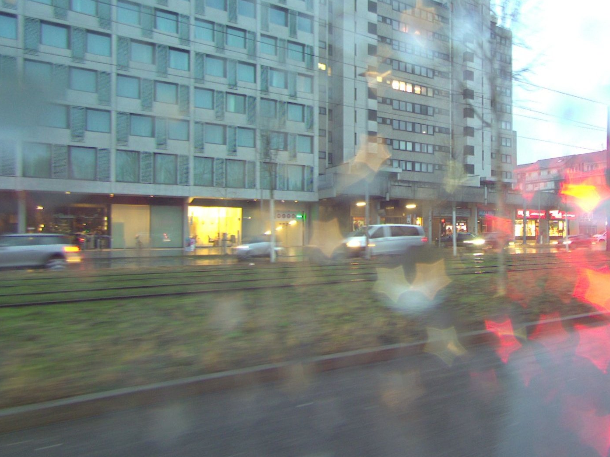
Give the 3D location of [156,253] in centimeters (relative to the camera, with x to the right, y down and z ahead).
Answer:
(-992, 162, 3017)

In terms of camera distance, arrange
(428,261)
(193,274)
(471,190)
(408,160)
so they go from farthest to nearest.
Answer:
(408,160), (471,190), (428,261), (193,274)

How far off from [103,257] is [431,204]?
95.6 feet

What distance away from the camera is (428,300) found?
24.8 feet

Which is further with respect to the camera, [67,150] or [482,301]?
[67,150]

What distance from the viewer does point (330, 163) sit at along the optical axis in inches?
2212

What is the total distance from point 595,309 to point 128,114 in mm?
35381

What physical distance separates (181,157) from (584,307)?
33.8 meters

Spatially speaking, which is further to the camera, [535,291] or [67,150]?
[67,150]

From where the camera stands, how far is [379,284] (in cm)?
937

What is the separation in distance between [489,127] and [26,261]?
1586 cm

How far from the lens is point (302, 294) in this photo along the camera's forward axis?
8.26 metres

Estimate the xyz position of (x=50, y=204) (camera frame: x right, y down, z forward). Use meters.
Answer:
(-19.15, -1.72, 34.35)

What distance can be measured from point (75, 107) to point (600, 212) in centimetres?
7083

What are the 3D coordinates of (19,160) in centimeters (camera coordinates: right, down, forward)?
(-1970, -454, 3163)

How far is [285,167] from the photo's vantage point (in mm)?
42692

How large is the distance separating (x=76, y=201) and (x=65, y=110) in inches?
259

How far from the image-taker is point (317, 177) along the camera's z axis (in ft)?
135

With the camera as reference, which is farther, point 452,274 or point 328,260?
point 328,260

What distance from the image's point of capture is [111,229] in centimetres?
3618

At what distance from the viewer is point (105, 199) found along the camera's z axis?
3591 cm

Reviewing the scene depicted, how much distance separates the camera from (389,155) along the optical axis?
60052 mm

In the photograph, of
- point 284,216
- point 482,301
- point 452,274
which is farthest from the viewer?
point 284,216
